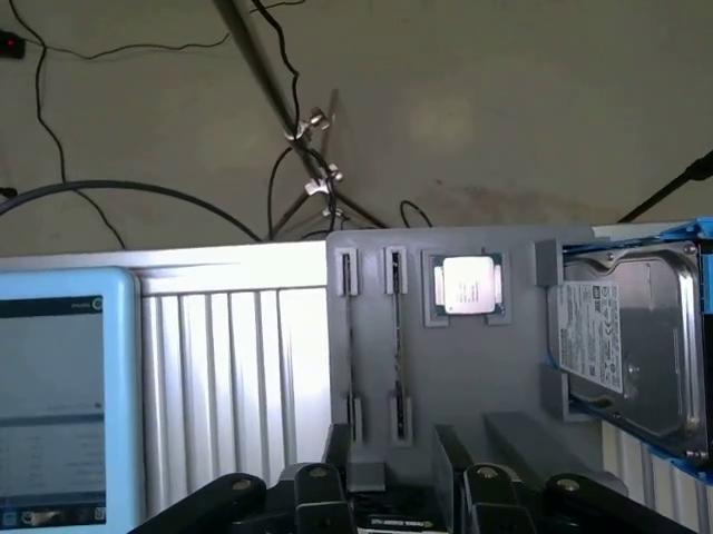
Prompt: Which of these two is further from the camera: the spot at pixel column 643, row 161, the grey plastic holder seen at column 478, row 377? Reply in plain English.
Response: The spot at pixel column 643, row 161, I'd say.

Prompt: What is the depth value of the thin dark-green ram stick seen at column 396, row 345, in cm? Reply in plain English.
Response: Looks like 33 centimetres.

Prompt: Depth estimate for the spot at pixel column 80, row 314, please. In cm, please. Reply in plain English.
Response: Roughly 31 centimetres.

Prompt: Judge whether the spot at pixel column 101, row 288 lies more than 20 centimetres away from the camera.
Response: yes

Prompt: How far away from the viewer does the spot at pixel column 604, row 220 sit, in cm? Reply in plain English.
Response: Close to 118 centimetres.

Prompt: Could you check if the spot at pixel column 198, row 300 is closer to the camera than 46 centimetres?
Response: yes

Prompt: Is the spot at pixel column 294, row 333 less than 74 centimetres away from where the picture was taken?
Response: yes

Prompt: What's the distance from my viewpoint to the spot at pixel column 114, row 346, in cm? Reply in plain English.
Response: The depth is 31 centimetres.

